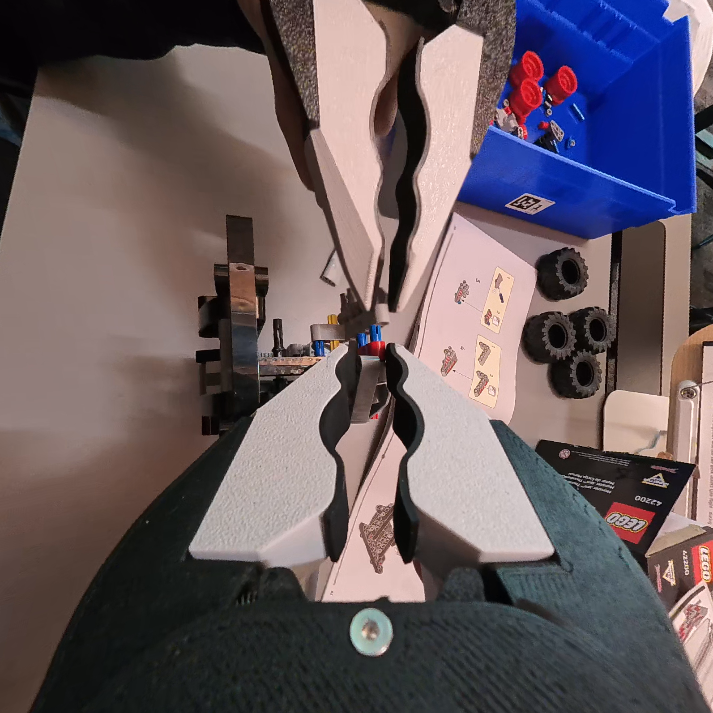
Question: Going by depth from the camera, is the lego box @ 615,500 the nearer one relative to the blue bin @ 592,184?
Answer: yes

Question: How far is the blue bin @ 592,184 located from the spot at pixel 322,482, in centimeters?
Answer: 37.7

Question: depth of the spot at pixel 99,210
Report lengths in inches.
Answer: 10.4

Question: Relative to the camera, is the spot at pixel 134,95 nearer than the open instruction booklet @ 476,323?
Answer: yes

